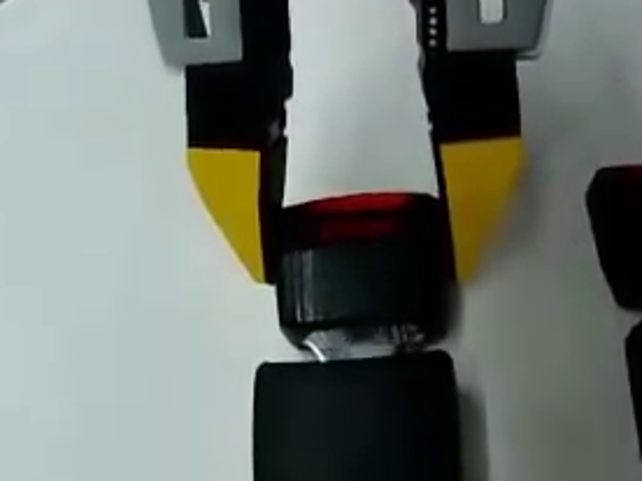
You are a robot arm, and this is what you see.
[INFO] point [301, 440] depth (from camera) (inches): 4.1
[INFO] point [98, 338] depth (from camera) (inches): 6.7
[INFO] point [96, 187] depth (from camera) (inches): 8.5
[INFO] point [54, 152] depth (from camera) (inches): 9.6
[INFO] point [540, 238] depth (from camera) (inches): 6.1
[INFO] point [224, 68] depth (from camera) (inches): 4.6
